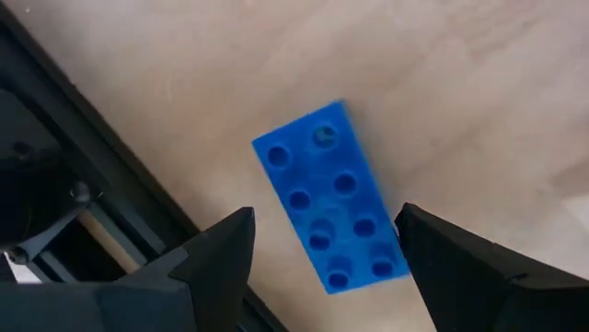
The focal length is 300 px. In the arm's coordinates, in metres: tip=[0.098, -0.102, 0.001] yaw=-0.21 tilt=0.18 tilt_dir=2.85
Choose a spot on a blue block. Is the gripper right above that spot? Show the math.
Blue block: at (309, 152)
Where the gripper would land: (324, 220)
Error right in the image ≈ -0.006 m
Error up in the image ≈ 0.026 m
Image right, in the arm's axes = (cos(yaw), sin(yaw)) = (cos(-0.21), sin(-0.21)) = (0.978, -0.208)
Image up, in the arm's axes = (-sin(yaw), cos(yaw)) = (0.208, 0.978)
Move = error right × image right + error up × image up = -0.006 × (0.978, -0.208) + 0.026 × (0.208, 0.978) = (0.000, 0.027) m
New position = tip + move = (0.098, -0.102) + (0.000, 0.027) = (0.098, -0.075) m
Length of the move = √(0.000² + 0.027²) = 0.027 m
Lined up (within 0.02 m)? 0.027 ≥ 0.02, so no
